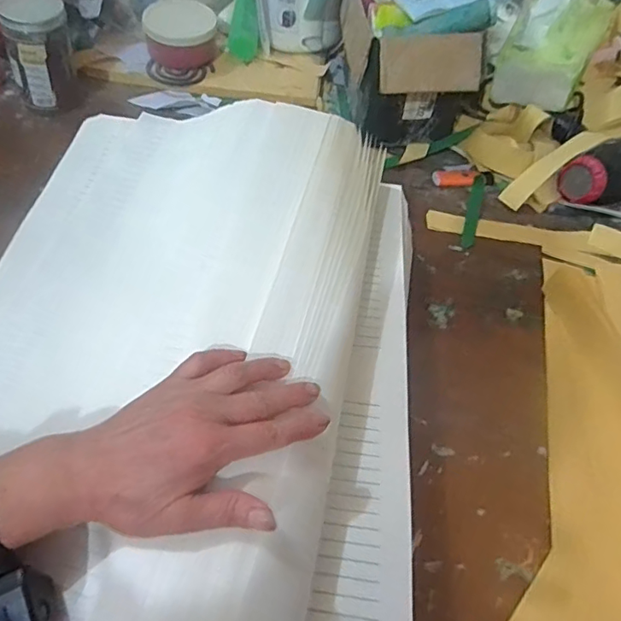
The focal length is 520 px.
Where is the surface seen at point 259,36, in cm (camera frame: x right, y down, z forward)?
(-8.9, -46.1, 86.6)

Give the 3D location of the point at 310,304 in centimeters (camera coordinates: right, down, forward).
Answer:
(-0.1, -0.5, 40.0)

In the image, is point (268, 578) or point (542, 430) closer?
point (268, 578)

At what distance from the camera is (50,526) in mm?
269

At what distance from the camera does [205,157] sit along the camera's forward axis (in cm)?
51.1

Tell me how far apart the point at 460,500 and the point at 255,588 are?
250 mm

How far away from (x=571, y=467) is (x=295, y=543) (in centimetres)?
31.9

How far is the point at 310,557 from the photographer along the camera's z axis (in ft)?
1.041

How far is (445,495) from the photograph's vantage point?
471 millimetres

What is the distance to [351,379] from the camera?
430mm

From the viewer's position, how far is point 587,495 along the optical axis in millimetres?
487

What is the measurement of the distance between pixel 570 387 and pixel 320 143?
356 mm

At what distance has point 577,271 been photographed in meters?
0.615

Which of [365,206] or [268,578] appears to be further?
[365,206]

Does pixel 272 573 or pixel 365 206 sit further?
pixel 365 206

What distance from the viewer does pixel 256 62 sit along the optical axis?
2.848 feet

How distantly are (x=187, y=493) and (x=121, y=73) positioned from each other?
74.6cm

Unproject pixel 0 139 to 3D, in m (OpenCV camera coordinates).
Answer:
(-0.427, -0.235, 0.673)

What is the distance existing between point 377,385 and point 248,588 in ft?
0.655

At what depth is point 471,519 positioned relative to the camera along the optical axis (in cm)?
45.7

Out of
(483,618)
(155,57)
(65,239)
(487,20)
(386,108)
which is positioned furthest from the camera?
(155,57)

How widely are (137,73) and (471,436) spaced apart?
2.376 ft

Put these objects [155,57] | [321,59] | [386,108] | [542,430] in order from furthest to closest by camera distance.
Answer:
[321,59], [155,57], [386,108], [542,430]
